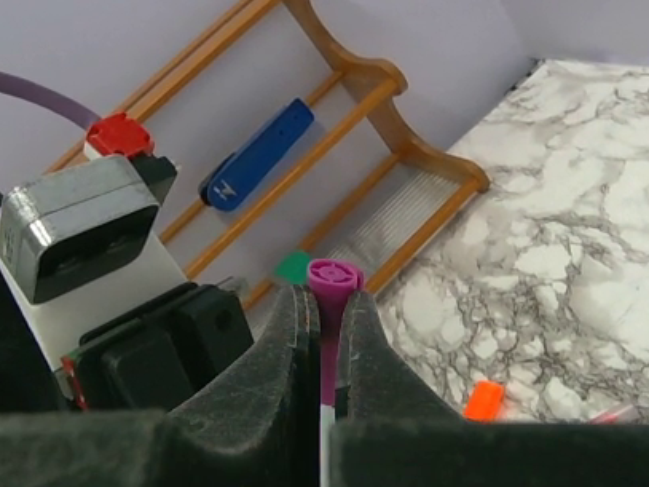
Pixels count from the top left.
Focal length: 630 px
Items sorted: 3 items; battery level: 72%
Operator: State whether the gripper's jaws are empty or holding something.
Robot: The jaws are holding something magenta between them.
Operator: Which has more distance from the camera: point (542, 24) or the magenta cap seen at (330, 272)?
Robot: Point (542, 24)
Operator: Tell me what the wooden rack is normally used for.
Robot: It is normally used for holding or displaying small items.
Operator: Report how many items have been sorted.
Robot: 3 items
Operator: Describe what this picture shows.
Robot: A dark gripper holds a magenta object in front of a marble-patterned surface and a wooden rack with a blue item on it.
